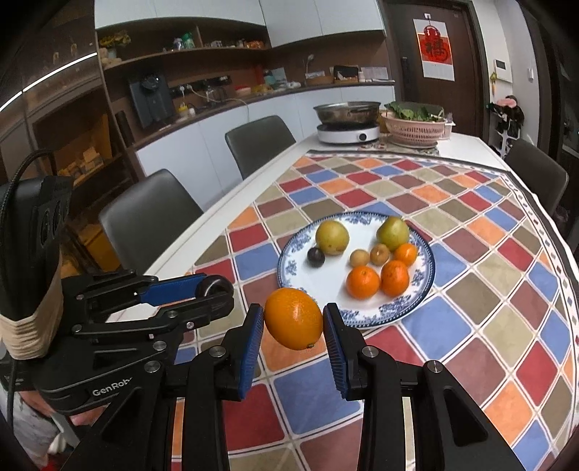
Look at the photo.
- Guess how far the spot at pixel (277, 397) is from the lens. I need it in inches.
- 7.4 inches
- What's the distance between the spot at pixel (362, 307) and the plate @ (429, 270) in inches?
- 4.0 inches
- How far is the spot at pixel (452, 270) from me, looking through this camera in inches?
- 9.8 inches
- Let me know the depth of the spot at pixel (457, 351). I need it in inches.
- 6.7 inches
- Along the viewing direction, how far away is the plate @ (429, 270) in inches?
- 9.7 inches
